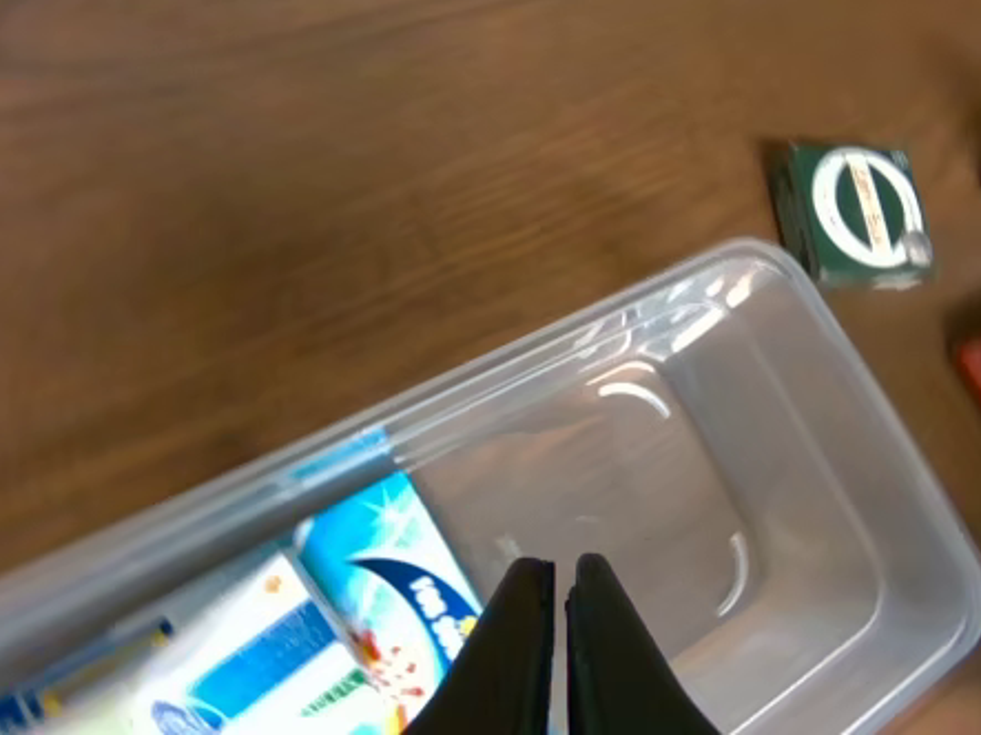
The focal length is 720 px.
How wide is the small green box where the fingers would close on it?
Roughly 6.3 centimeters.

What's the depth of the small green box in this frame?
Roughly 31.4 centimeters.

